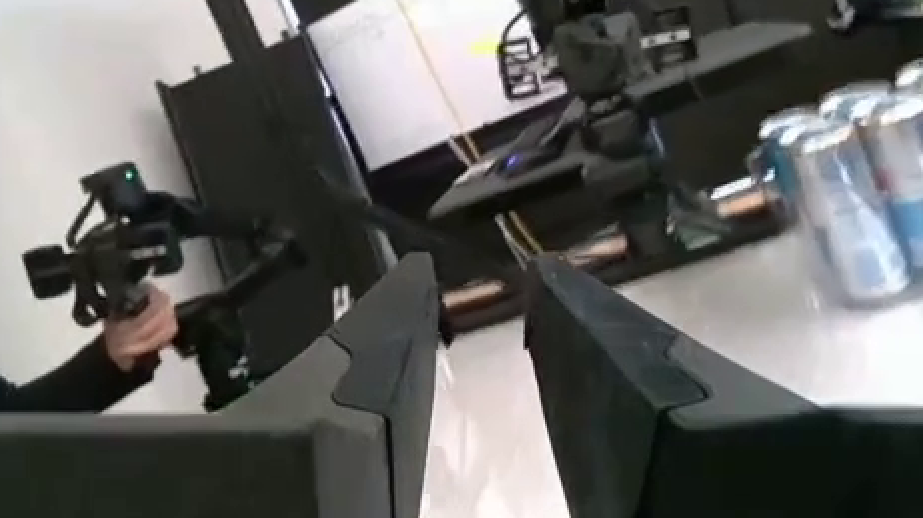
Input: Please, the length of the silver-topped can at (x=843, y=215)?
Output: 138 mm.
